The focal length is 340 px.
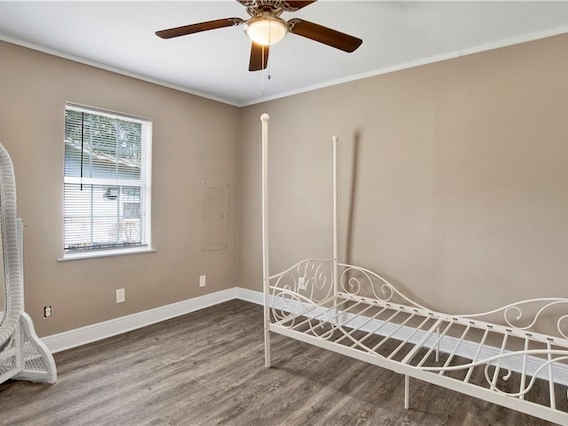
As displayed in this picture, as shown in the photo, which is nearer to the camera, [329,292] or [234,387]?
[234,387]

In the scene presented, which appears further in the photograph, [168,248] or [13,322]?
[168,248]

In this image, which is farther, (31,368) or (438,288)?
(438,288)

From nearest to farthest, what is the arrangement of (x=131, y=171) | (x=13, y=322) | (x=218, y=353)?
(x=13, y=322) → (x=218, y=353) → (x=131, y=171)

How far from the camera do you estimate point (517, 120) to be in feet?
8.71

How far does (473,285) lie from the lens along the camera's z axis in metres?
2.85

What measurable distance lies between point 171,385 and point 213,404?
40 centimetres

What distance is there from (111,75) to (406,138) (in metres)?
2.87

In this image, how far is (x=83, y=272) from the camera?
3.08m

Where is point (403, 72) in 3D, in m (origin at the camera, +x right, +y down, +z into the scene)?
(1.11, -1.31, 3.17)

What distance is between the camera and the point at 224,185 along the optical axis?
14.2ft

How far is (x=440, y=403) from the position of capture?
2.27 m

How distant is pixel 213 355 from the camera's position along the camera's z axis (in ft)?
9.48

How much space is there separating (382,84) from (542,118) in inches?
52.6

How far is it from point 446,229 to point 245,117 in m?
2.81

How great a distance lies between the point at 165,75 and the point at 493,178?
317cm

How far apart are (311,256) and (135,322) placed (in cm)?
198

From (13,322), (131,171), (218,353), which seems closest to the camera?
(13,322)

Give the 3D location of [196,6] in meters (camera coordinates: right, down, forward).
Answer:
(-0.57, -1.35, 2.20)

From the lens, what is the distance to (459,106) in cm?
290

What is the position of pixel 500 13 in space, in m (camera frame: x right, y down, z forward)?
(1.45, -1.34, 2.30)

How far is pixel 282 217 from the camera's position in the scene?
13.4 ft

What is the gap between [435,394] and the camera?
2.37 m
